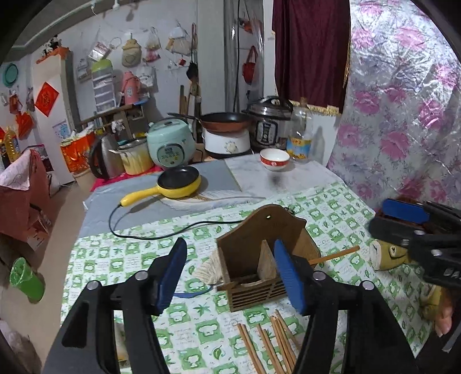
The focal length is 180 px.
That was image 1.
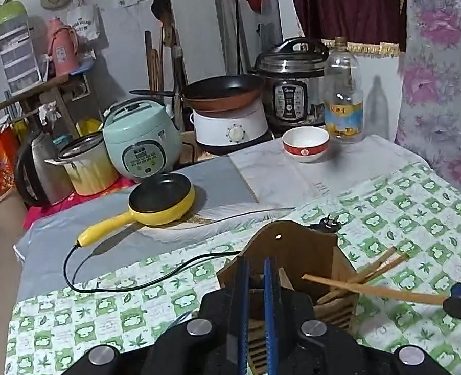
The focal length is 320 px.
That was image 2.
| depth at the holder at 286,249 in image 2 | 0.33 meters |
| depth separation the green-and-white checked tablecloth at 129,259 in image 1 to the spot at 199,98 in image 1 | 1.55 meters |
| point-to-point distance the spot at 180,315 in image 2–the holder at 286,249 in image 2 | 0.23 meters |
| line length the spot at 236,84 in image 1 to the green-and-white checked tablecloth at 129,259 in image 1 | 1.98 meters |
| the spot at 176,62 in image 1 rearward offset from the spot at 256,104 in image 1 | 0.84 meters |
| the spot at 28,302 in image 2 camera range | 0.52 meters |
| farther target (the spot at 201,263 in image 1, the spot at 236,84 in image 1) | the spot at 236,84 in image 1 |
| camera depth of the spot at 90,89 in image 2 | 1.85 meters |
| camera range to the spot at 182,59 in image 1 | 1.68 meters |
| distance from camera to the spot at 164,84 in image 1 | 1.79 meters |
